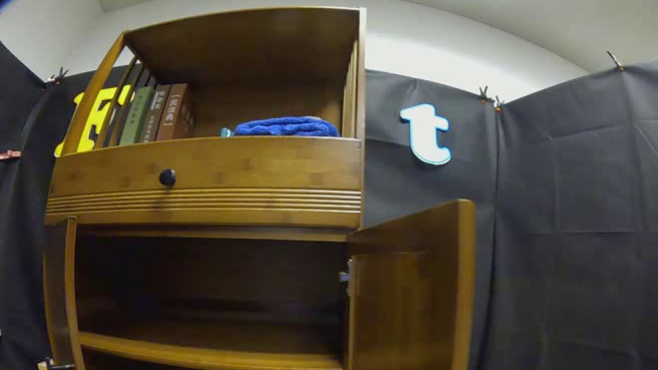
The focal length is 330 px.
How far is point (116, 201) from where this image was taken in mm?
424

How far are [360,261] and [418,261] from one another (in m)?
0.166

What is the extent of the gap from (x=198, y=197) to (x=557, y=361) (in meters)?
1.060

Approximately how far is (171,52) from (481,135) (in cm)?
115.6

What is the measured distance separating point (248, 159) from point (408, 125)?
0.837 m

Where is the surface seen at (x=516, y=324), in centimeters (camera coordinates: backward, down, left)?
(-86.1, 50.6, -64.3)

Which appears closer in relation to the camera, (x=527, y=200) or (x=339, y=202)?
(x=339, y=202)

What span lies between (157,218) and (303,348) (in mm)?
356

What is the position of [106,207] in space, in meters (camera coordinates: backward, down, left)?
(-0.419, 0.014, 0.346)

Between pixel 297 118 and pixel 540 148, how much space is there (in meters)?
0.913

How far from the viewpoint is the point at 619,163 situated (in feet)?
2.200

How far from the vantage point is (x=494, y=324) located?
951mm

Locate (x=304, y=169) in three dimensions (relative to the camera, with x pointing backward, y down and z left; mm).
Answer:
(-463, -25, 35)

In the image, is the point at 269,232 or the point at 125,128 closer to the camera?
the point at 269,232

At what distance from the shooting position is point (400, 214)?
1044 millimetres

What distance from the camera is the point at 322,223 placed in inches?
17.11

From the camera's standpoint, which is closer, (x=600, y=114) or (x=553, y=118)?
(x=600, y=114)

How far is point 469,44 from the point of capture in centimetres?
146.4

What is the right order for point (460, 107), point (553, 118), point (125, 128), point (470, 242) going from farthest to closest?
1. point (460, 107)
2. point (553, 118)
3. point (125, 128)
4. point (470, 242)

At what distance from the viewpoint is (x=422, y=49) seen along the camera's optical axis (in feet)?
4.463

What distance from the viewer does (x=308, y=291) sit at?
78.4cm

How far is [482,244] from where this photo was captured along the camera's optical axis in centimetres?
106.9

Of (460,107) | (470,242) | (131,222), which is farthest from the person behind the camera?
(460,107)
